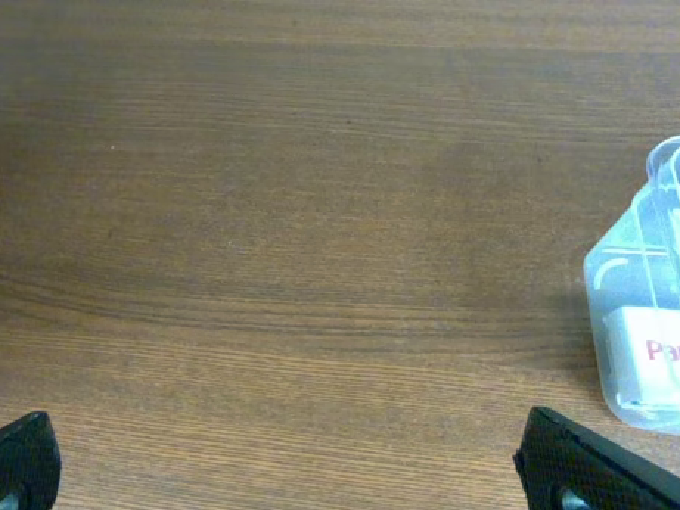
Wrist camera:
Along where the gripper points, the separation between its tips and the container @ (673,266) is 12 cm.
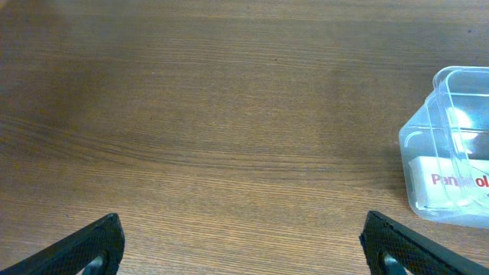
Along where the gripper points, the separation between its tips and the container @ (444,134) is 13 cm.
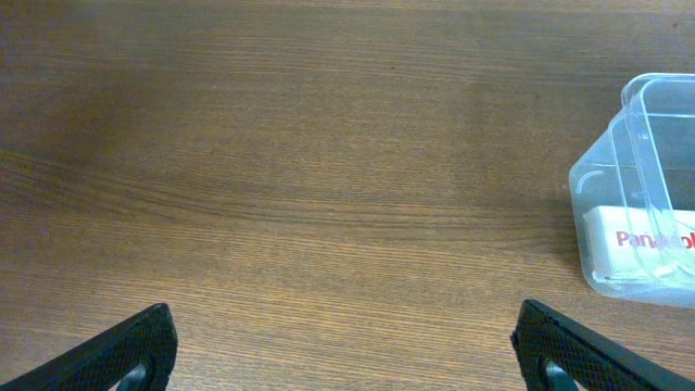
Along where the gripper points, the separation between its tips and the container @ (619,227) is 15 cm.
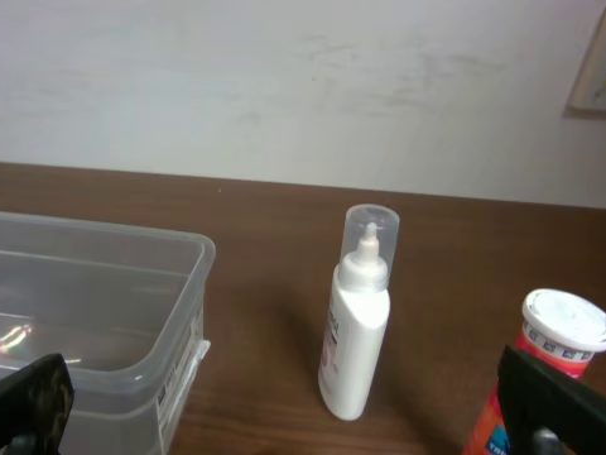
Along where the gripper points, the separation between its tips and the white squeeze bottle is 13 cm.
